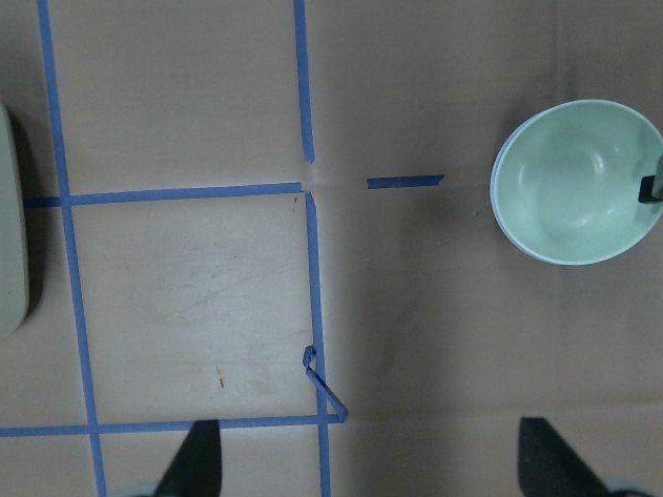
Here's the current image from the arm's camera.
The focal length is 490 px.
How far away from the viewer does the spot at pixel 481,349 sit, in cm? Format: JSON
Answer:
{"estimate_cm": 49.1}
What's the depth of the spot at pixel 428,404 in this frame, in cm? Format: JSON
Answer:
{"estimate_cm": 50.0}
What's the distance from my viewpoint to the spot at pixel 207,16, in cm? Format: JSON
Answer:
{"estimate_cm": 45.2}
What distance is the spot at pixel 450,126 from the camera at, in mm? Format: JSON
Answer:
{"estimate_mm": 462}
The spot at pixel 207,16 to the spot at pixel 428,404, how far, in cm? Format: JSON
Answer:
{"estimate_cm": 43.6}
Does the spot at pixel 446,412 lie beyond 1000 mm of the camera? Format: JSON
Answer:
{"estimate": false}
